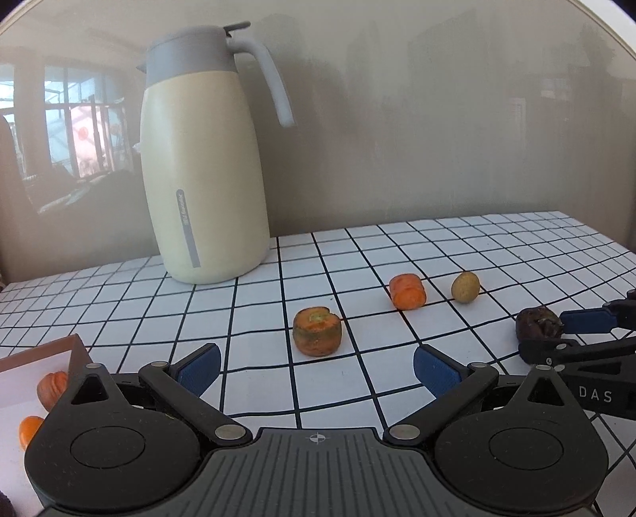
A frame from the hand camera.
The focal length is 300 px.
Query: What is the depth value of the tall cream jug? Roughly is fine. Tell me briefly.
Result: It's 24 cm away.
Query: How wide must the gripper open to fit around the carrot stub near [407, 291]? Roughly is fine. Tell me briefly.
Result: It measures about 3 cm.
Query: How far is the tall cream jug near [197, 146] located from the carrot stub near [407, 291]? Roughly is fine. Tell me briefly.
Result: 22 cm
